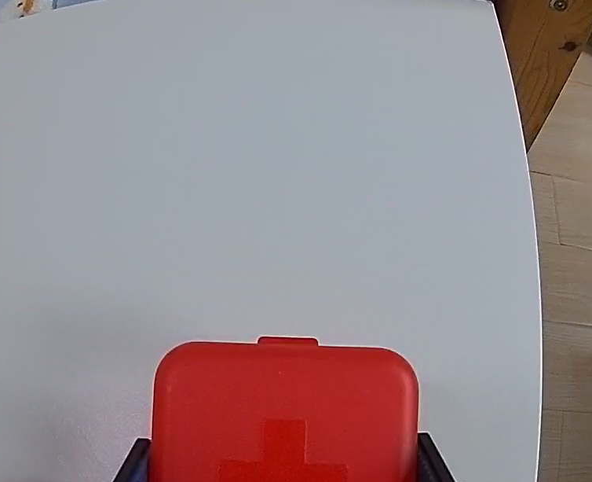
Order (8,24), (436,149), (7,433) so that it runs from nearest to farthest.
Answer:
(7,433)
(436,149)
(8,24)

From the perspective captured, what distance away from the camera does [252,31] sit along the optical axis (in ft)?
0.812

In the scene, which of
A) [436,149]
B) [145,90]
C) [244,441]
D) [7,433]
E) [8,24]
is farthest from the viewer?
[8,24]

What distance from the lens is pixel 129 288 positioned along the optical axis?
18.8cm

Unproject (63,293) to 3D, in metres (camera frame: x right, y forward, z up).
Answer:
(-0.100, 0.189, -0.020)

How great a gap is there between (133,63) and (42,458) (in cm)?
20.4

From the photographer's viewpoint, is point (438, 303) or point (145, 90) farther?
point (145, 90)

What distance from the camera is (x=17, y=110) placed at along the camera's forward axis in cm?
24.2

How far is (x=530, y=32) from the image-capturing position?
28.1 centimetres

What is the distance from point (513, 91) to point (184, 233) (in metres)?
0.175

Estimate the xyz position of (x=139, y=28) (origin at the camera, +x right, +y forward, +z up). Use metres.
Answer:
(-0.090, 0.259, 0.130)

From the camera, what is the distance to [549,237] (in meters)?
0.705

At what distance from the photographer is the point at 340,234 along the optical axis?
0.191 metres

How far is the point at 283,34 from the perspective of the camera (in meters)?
0.244

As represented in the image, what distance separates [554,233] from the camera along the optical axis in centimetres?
70.6

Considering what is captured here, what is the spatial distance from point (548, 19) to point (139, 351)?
0.311 metres

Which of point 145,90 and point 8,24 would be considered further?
point 8,24

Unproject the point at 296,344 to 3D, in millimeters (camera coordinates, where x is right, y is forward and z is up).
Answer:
(0, 108, -23)

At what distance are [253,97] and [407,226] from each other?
0.096 m

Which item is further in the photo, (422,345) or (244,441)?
(422,345)

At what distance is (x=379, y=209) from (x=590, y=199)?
0.721 m

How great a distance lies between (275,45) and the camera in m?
0.241

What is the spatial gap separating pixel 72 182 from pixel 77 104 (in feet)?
0.174
